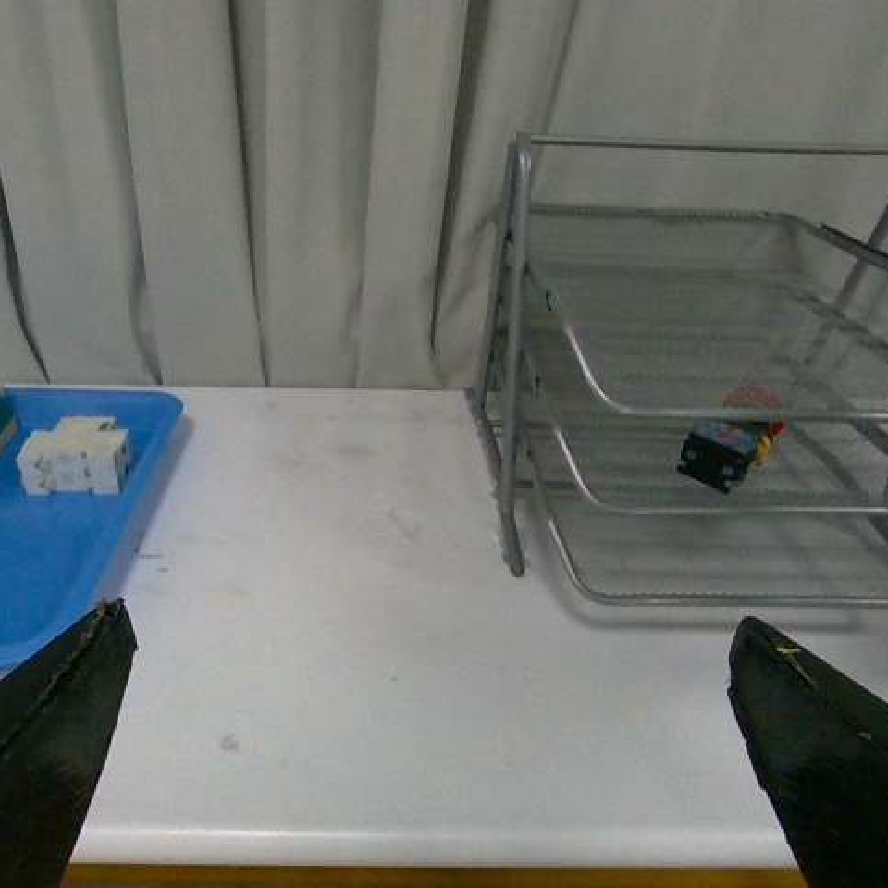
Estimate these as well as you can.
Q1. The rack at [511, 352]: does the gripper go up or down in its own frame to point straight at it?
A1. down

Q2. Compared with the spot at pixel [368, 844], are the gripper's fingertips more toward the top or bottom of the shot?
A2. top

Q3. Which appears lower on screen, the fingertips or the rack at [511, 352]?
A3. the fingertips

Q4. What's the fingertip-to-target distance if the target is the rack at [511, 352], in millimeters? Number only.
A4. 432

